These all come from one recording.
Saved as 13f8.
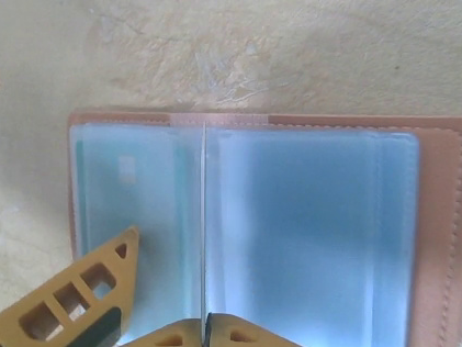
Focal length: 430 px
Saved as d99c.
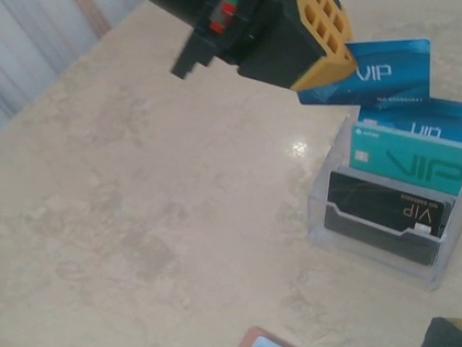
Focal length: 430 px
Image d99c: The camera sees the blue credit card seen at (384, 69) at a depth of two hundred seventy-two millimetres.
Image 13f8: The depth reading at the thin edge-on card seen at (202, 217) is one hundred fifty-eight millimetres.
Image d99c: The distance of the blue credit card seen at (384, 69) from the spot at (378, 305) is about one hundred seventy-three millimetres.
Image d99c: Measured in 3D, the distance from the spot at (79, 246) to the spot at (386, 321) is three hundred thirteen millimetres.
